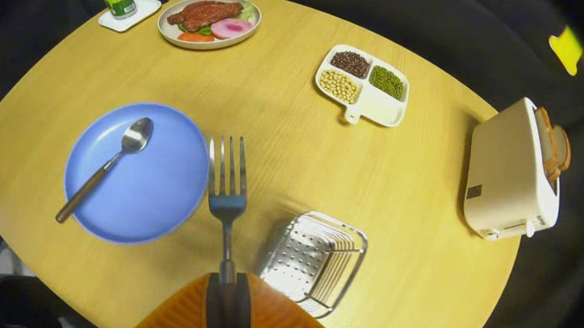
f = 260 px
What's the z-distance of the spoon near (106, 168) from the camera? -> Roughly 0.276 m
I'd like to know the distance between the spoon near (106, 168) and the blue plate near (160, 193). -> Roughly 0.086 m
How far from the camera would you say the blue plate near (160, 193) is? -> Roughly 0.290 m
